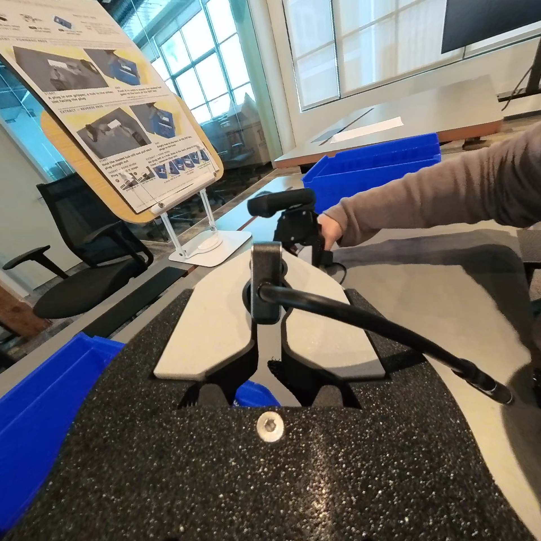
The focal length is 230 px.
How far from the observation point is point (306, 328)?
0.076 meters

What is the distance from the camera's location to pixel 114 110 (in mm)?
462

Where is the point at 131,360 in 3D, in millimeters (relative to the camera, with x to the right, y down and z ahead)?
(-40, 26, 66)

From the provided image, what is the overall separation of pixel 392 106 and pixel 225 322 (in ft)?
5.808

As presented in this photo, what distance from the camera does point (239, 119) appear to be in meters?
3.956

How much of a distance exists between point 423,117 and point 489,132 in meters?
0.350

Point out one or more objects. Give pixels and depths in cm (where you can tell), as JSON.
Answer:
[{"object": "dark hub", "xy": [265, 282]}, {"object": "blue bin", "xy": [44, 415], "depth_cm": 26.1}, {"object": "instruction board", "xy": [96, 96], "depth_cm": 44.4}, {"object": "table", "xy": [424, 292], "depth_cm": 31.7}, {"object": "black chair", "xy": [88, 257], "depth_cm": 154.3}]

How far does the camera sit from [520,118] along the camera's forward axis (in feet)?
9.052

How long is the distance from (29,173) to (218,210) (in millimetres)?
2217

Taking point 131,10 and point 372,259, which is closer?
point 372,259

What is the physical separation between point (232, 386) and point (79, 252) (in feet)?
6.317

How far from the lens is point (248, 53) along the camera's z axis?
3.589 metres

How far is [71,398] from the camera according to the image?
282 millimetres

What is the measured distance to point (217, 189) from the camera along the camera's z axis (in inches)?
147.37

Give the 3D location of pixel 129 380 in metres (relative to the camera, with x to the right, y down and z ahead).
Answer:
(-0.038, 0.030, 0.061)

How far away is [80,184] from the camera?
134.3cm

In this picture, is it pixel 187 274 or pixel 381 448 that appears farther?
pixel 187 274

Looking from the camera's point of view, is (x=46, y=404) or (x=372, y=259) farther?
(x=372, y=259)
